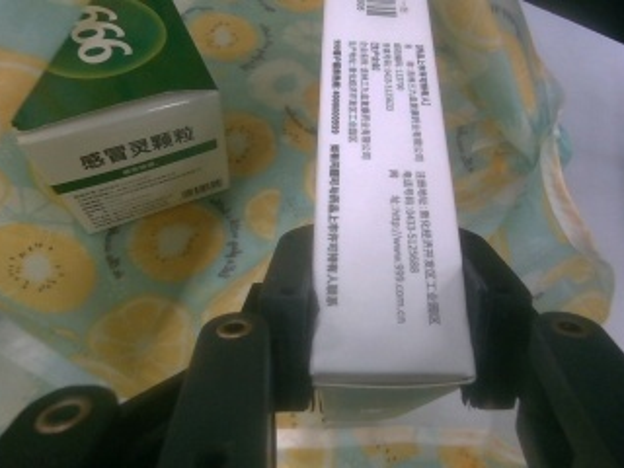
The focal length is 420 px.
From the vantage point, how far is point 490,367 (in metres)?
0.068

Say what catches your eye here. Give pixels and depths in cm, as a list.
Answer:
- box [392, 184]: 8.0 cm

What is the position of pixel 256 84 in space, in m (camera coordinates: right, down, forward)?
(-0.036, -0.098, 0.281)

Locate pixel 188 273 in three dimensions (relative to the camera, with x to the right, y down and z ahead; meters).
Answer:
(-0.063, 0.020, 0.219)

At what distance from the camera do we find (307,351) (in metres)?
0.067

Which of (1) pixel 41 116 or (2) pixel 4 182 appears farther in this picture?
(2) pixel 4 182

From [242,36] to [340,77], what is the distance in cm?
24.0

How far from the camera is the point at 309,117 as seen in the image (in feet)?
0.887

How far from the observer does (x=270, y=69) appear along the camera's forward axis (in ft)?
0.945

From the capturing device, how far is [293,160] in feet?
0.835

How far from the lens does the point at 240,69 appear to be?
0.286 m

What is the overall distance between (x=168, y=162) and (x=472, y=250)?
0.522 ft

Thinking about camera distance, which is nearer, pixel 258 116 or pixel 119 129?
pixel 119 129

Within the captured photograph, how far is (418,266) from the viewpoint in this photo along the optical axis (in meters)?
0.072

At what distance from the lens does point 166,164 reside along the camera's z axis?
7.86 inches

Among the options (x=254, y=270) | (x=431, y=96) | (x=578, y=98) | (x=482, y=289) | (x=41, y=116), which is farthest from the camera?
(x=578, y=98)
